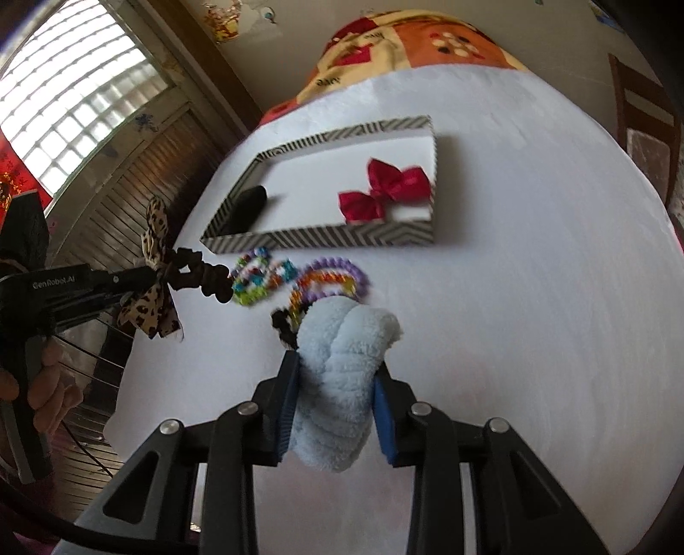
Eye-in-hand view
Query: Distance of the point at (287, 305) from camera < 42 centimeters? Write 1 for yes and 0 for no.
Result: 1
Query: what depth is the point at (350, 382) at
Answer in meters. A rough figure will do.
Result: 0.10 meters
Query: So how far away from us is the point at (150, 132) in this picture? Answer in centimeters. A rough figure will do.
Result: 46 centimeters
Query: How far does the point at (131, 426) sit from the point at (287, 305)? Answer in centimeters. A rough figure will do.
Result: 34 centimeters
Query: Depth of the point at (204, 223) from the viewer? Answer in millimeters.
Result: 464 millimeters
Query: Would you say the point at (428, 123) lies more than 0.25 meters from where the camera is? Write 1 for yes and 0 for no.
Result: 1
